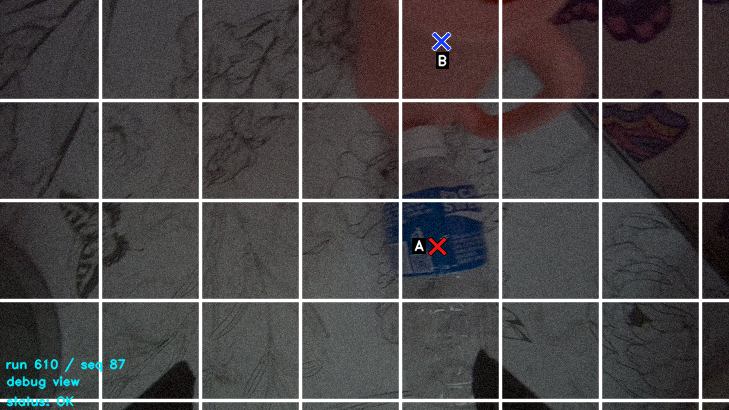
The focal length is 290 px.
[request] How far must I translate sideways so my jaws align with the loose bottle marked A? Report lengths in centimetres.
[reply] 6.1 centimetres right
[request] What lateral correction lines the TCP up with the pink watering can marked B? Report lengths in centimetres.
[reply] 4.5 centimetres right
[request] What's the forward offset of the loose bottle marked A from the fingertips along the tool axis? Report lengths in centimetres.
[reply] approximately 8.5 centimetres
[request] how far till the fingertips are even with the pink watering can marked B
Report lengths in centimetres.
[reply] approximately 7.8 centimetres
